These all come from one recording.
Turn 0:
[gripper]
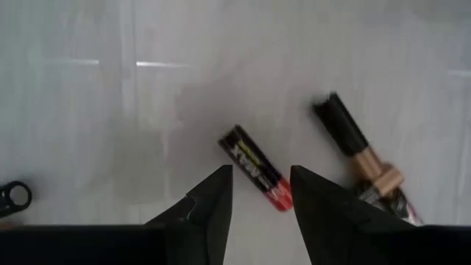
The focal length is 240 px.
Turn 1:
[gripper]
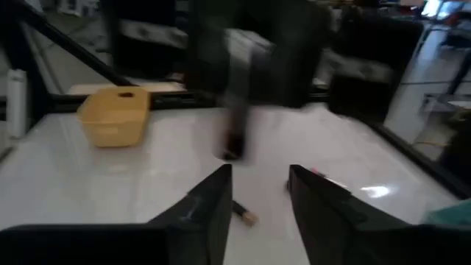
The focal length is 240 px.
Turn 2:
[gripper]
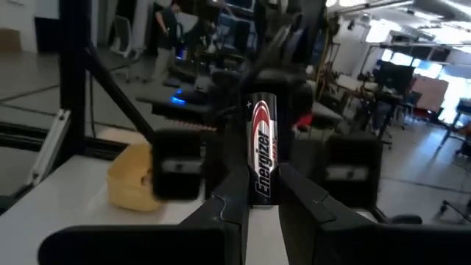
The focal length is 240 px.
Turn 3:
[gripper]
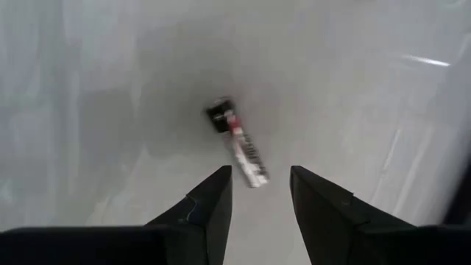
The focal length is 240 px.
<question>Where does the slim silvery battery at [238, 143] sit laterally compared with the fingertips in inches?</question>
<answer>left: 0.4</answer>
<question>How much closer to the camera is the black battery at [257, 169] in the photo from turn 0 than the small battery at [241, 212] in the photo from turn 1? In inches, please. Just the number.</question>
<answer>8.3</answer>
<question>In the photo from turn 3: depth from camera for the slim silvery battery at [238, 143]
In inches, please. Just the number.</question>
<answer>4.9</answer>
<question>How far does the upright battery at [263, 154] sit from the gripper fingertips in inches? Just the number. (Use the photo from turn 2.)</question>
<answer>0.5</answer>
